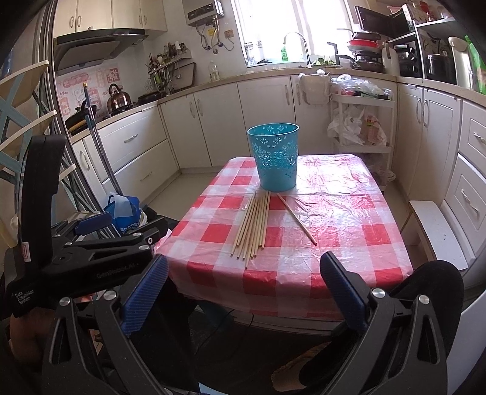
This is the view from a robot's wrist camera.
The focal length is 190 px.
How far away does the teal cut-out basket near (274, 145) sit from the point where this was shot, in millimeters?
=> 408 millimeters
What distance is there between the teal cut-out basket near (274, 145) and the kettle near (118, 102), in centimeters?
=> 161.0 centimeters
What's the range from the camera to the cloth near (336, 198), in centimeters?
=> 42.4 centimeters
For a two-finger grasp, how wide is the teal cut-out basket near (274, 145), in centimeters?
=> 10.8 centimeters
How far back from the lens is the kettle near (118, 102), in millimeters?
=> 1195 millimeters
